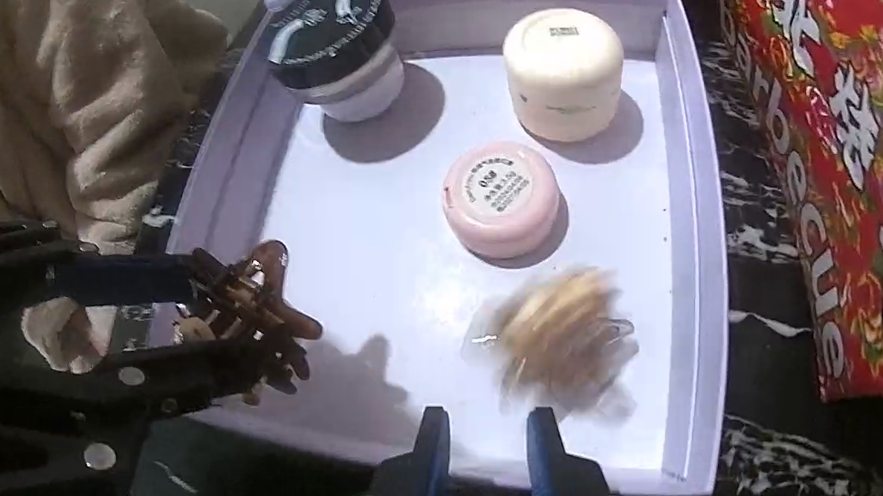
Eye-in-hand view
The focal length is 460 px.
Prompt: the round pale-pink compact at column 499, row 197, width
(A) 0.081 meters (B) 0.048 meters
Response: (B)

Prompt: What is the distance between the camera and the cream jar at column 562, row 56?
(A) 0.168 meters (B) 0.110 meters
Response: (A)

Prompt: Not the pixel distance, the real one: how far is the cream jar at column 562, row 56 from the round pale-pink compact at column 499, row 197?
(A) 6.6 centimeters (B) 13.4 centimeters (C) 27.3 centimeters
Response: (A)

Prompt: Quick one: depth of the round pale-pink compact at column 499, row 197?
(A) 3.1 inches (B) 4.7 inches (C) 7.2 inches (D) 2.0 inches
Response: (C)

